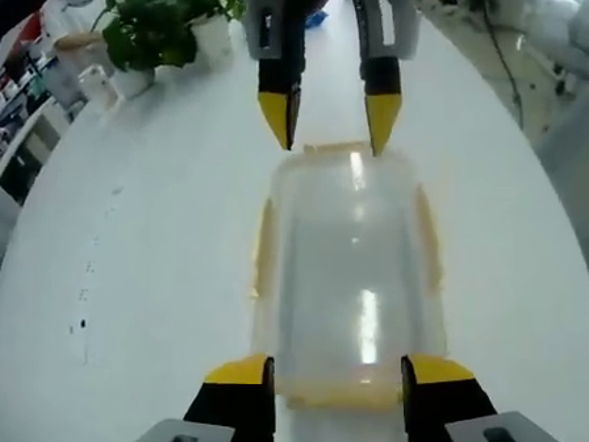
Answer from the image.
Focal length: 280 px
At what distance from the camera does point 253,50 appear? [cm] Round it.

Approximately 15cm

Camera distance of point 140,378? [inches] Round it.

Approximately 9in

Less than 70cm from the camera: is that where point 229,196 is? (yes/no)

Yes

